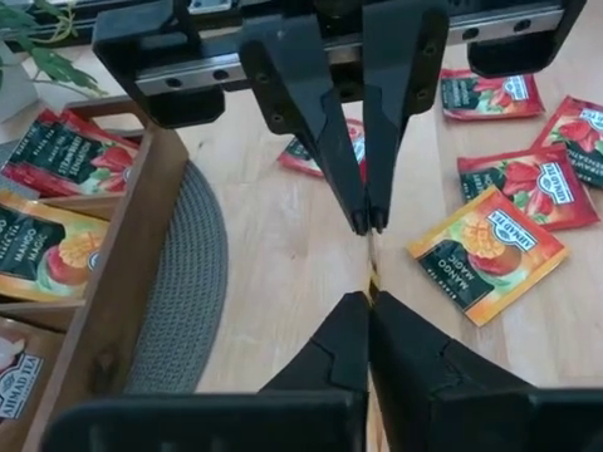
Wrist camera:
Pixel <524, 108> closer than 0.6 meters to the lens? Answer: yes
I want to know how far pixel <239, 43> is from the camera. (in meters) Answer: 0.142
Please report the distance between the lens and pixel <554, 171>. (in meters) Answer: 0.261
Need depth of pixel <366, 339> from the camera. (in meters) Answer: 0.075
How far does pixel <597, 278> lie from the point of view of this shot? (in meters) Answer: 0.223
